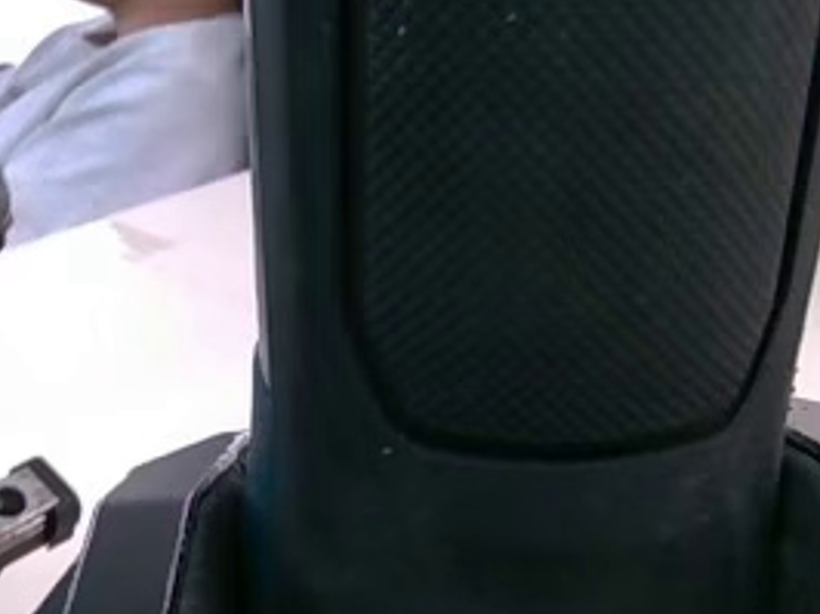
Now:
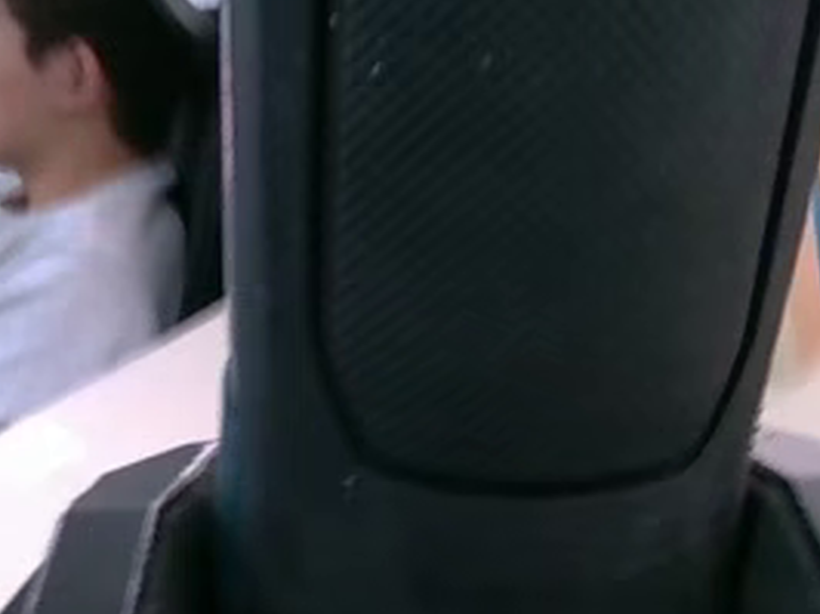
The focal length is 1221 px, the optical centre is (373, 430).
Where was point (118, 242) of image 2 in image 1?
[214, 68]
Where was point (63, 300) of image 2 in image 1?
[150, 118]
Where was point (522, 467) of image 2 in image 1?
moved
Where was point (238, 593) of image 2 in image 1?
on the gripper
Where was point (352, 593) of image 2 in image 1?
on the gripper
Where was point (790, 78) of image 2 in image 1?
on the gripper
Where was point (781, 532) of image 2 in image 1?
on the gripper
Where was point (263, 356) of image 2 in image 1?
on the gripper
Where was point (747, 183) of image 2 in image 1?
on the gripper
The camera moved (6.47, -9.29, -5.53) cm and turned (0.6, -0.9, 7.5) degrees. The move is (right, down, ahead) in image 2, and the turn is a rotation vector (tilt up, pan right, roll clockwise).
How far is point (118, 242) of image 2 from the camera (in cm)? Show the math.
Same point in image 1: (214, 68)
Lens distortion: small
Corrected for the turn = (214, 68) rotated by (-0.6, 0.9, -7.5) degrees = (189, 105)
Shift in y = 105 - 242 = -137 px
Pixels from centre = 105 - 430 = -325 px
Depth = (focal length × move down - pixels from centre × move ahead) / shift = (1221 × (-9.29) - (-325) × (-5.53)) / (-137) = (-11343.09 - 1797.25) / (-137) = -13140.34 / (-137) = 95.9 cm
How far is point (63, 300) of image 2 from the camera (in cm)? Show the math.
Same point in image 1: (150, 118)
Lens distortion: small
Corrected for the turn = (150, 118) rotated by (-0.6, 0.9, -7.5) degrees = (133, 163)
Shift in y = 163 - 300 = -137 px
Pixels from centre = 163 - 430 = -267 px
Depth = (focal length × move down - pixels from centre × move ahead) / shift = (1221 × (-9.29) - (-267) × (-5.53)) / (-137) = (-11343.09 - 1476.51) / (-137) = -12819.6 / (-137) = 93.6 cm
